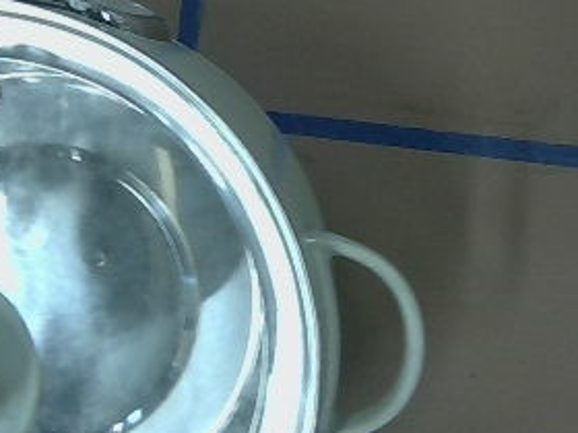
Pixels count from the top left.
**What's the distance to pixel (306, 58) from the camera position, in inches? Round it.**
18 inches, roughly.

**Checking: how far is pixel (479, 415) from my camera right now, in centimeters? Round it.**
47 centimeters from the camera.

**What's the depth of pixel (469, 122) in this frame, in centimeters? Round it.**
Around 45 centimeters.

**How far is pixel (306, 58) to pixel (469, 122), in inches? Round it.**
My estimate is 3 inches.

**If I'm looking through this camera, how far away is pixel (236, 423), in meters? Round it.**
About 0.36 meters.

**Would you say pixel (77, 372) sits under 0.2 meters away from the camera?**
nope

